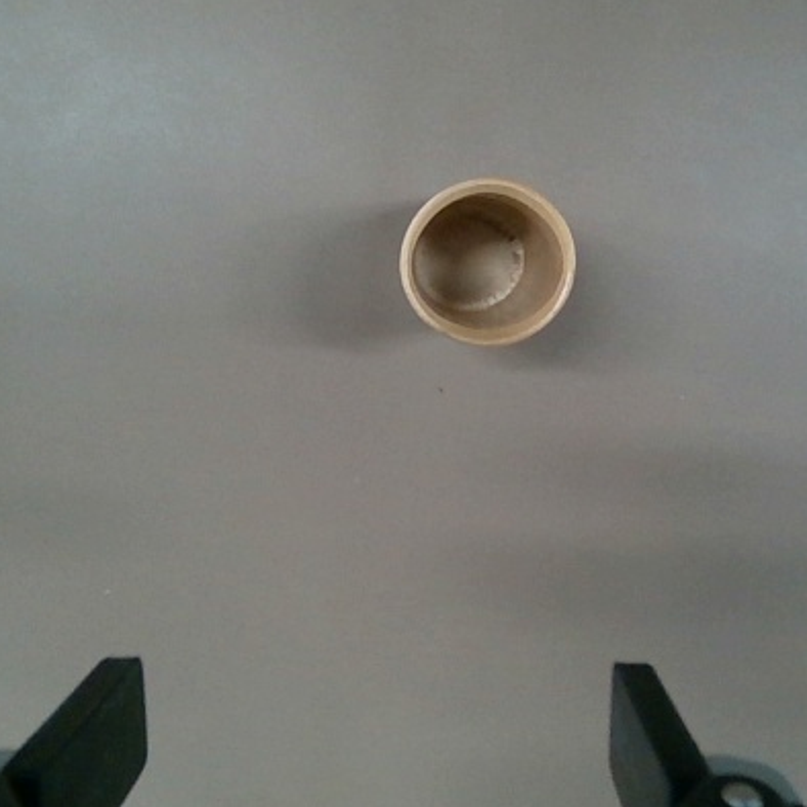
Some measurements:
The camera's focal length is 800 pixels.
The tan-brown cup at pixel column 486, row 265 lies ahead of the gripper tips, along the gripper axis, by 34 cm.
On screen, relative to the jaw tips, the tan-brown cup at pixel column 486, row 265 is higher.
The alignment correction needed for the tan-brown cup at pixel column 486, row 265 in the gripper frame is 4 cm to the right and 10 cm up.
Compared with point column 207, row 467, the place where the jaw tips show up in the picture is lower.
